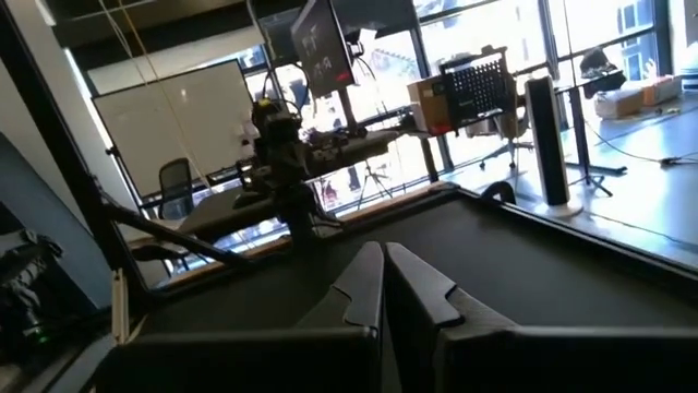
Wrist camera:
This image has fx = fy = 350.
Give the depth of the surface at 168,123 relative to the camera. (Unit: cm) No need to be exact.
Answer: roughly 333 cm
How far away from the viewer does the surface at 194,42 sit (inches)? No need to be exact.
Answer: roughly 137 in
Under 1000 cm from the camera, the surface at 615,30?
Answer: yes
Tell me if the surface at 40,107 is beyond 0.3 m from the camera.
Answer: yes
